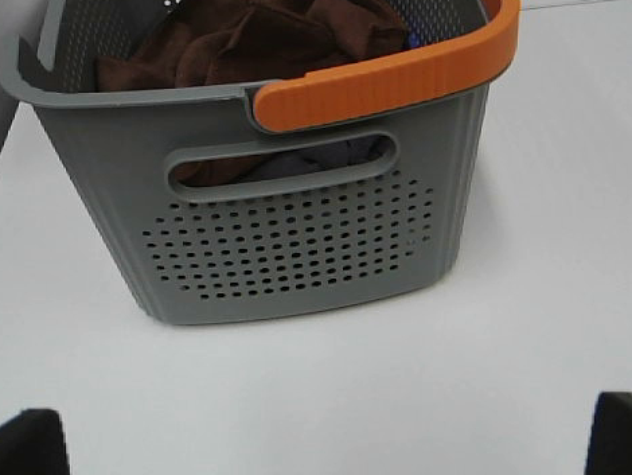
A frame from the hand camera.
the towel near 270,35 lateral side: left
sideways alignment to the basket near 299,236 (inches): left: 0.4
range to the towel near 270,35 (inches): 18.8
